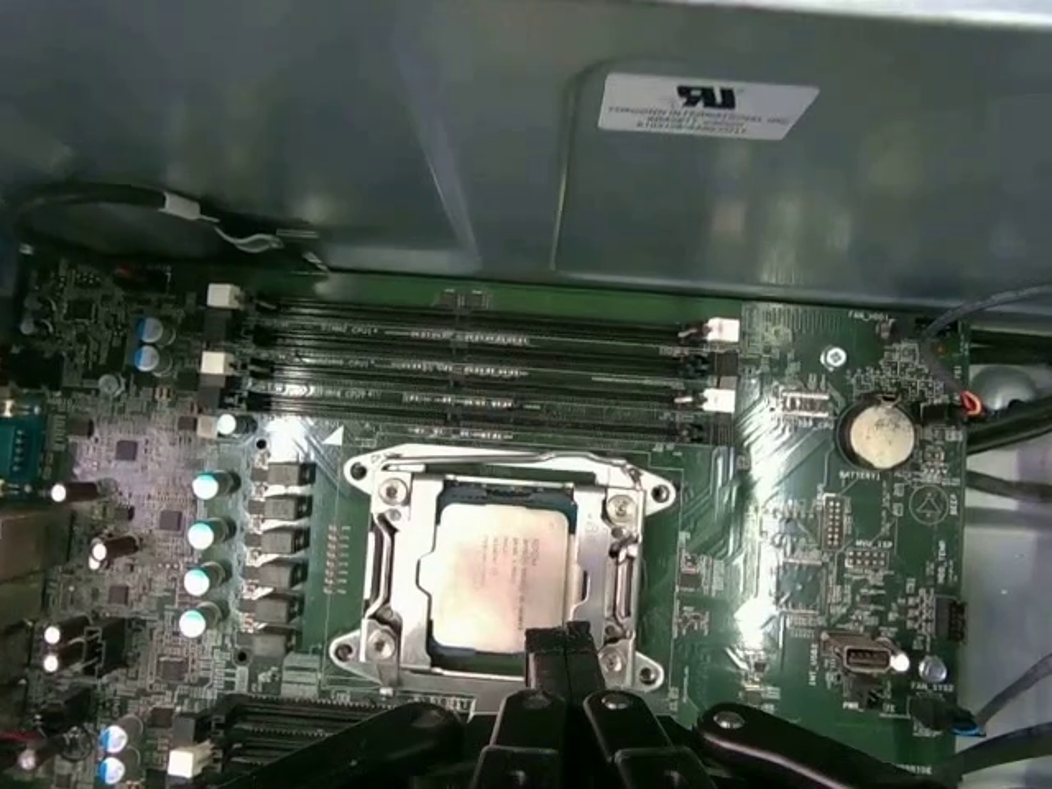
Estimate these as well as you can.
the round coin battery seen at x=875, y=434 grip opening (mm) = 24
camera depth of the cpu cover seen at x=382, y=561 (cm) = 19.8
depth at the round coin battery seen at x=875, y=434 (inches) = 7.8
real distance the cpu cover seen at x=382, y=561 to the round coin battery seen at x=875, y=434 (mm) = 155
